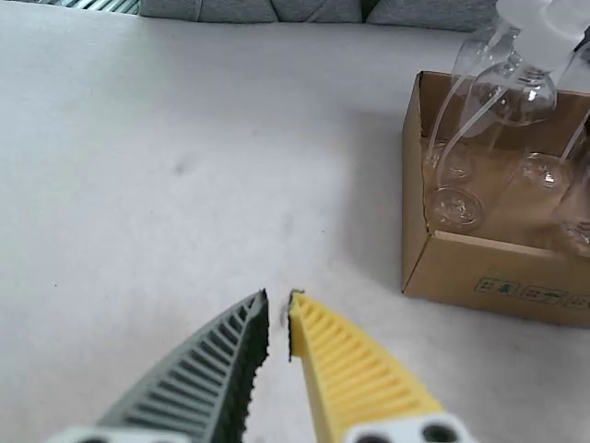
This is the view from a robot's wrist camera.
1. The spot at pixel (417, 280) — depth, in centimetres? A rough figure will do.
26
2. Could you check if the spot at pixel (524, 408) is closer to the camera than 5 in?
nope
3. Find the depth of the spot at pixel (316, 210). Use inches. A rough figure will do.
13
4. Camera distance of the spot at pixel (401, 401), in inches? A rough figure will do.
4
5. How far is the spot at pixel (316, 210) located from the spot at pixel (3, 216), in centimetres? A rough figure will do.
24
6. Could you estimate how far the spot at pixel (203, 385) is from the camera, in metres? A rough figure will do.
0.09
